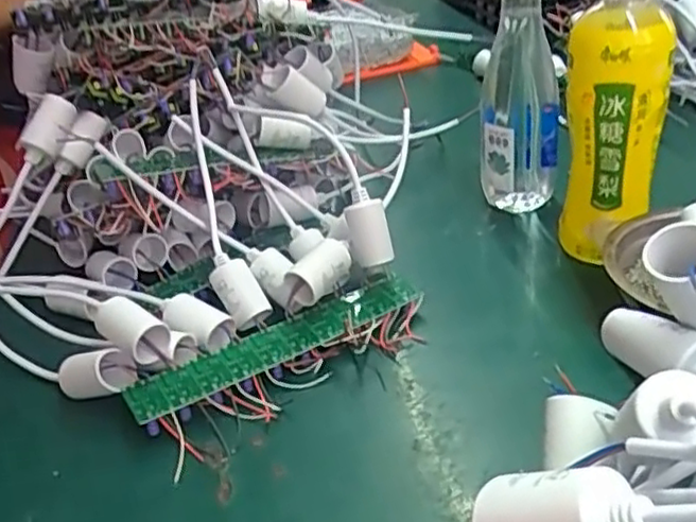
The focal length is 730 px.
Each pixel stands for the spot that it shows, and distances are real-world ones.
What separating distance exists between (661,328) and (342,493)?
18.1cm

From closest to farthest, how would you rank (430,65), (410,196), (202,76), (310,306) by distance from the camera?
(310,306) → (202,76) → (410,196) → (430,65)

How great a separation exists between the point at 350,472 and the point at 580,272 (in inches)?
9.77

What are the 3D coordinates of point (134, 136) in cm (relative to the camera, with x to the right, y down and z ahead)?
(-17.2, -10.0, 59.1)

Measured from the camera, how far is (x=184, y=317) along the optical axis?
498 mm

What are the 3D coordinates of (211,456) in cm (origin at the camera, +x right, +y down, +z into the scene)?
(-7.7, 11.1, 41.5)

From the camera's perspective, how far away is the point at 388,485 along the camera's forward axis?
0.382 meters

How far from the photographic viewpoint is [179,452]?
42.1 cm

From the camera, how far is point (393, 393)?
0.446m

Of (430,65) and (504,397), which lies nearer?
(504,397)

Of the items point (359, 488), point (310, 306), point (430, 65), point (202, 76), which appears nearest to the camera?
point (359, 488)

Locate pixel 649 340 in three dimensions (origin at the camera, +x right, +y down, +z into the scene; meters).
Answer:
(0.123, 0.032, 0.298)

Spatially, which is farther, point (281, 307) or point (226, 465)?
point (281, 307)

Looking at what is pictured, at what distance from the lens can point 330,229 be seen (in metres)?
0.539

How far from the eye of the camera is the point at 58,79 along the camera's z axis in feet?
2.066

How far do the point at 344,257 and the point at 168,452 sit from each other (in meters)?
0.170

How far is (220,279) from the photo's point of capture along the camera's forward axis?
0.502 metres

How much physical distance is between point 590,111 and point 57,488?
392 millimetres

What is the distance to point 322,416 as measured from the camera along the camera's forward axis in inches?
17.10

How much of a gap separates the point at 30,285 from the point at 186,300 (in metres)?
0.123

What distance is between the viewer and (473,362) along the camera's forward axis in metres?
0.459

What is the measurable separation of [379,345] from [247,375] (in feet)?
0.288

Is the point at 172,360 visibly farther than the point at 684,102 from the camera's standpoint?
No
